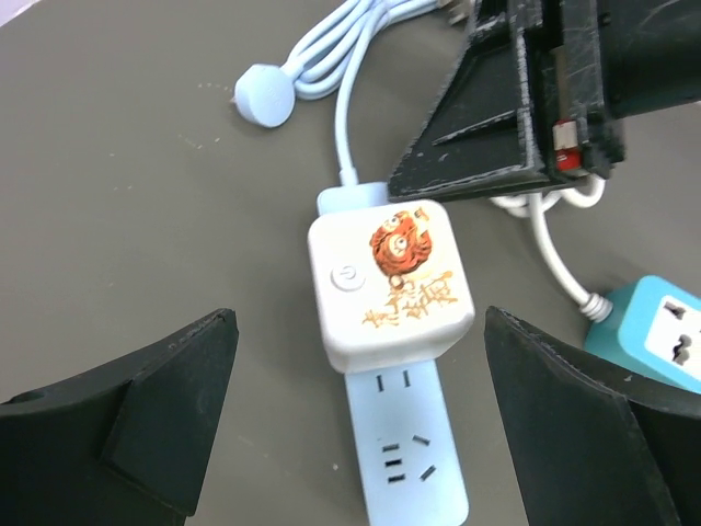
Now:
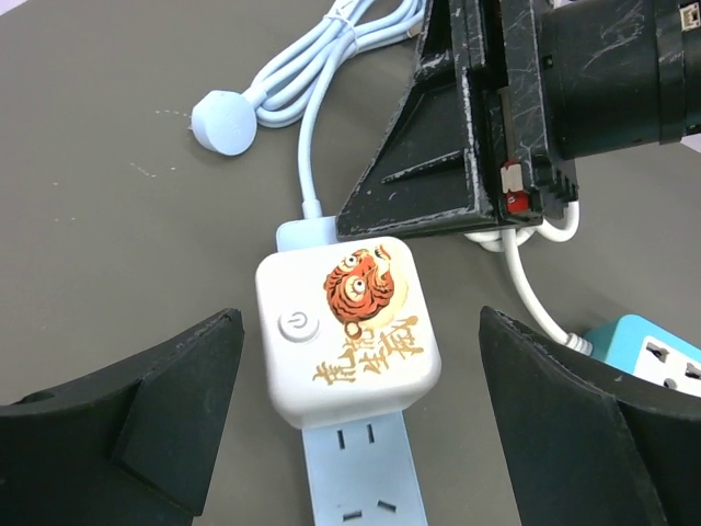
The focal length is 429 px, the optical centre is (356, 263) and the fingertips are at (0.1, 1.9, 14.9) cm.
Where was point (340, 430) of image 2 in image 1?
[379, 374]
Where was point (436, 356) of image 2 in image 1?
[469, 305]
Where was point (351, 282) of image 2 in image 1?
[394, 240]
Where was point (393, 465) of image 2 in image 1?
[427, 404]
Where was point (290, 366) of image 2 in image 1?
[342, 312]
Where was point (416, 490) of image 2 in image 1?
[447, 427]
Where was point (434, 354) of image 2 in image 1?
[468, 303]
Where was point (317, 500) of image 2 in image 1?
[359, 433]
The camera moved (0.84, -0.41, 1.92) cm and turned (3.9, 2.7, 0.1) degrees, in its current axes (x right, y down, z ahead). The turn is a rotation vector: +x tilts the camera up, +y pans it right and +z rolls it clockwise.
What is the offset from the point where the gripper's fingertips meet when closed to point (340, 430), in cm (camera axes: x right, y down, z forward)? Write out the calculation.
Match in image 1: (379, 374)
Lens distortion: small
With the camera's turn undone = (379, 374) rotated by (-3.9, -2.7, -0.1) degrees = (359, 406)
Disparity in y = 406 − 430 = -24 px
Pixels from centre = 406 − 263 = 143 px
Depth = (focal length × move down − pixels from centre × move ahead) / disparity = (429 × (-0.41) − 143 × 1.92) / (-24) = (-175.89 − 274.56) / (-24) = -450.45 / (-24) = 18.8 cm
Right of the camera = (x − centre x) × depth / focal length = (340 − 356) × 18.8 / 429 = -0.7 cm
Down from the camera = (y − centre y) × depth / focal length = (430 − 263) × 18.8 / 429 = 7.3 cm
Offset = (right, down, depth) − fingertips = (-0.7, 7.3, 18.8) − (0.1, 1.9, 14.9) = (-0.8, 5.4, 3.9) cm
Between the fingers? no
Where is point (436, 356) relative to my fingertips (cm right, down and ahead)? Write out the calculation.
Match in image 1: (469, 305)
Lens distortion: small
With the camera's turn undone = (469, 305) rotated by (-3.9, -2.7, -0.1) degrees = (449, 334)
Disparity in y = 334 − 356 = -22 px
Pixels from centre = 334 − 263 = 71 px
Depth = (focal length × move down − pixels from centre × move ahead) / disparity = (429 × (-0.41) − 71 × 1.92) / (-22) = (-175.89 − 136.32) / (-22) = -312.21 / (-22) = 14.2 cm
Right of the camera = (x − centre x) × depth / focal length = (436 − 356) × 14.2 / 429 = 2.6 cm
Down from the camera = (y − centre y) × depth / focal length = (356 − 263) × 14.2 / 429 = 3.1 cm
Offset = (right, down, depth) − fingertips = (2.6, 3.1, 14.2) − (0.1, 1.9, 14.9) = (2.5, 1.2, -0.7) cm
Between the fingers? maybe
